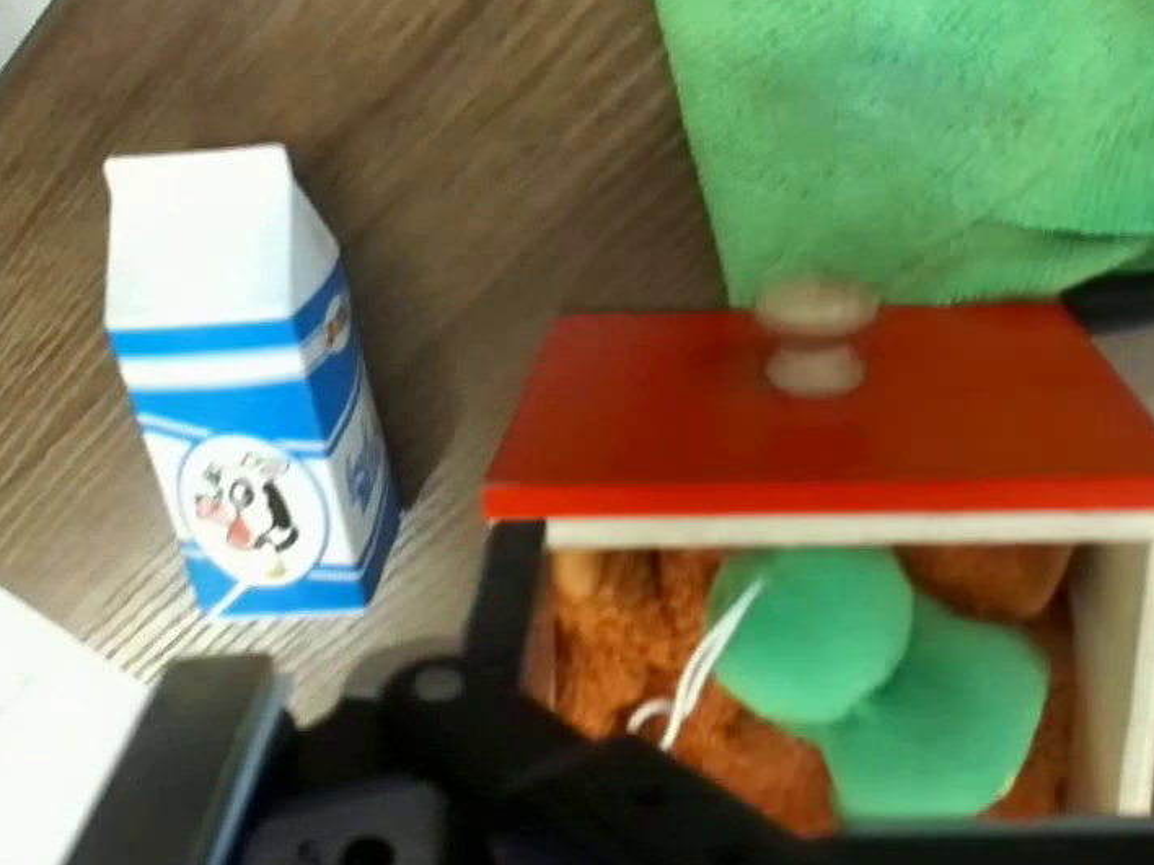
**Not the length, the width: how wide is the milk carton?**
Around 4.8 cm across.

**Locate the pulled-out drawer with one point.**
column 1004, row 399

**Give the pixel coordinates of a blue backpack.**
The camera can't see the blue backpack from here.

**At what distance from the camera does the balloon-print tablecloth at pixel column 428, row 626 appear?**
I don't see a balloon-print tablecloth.

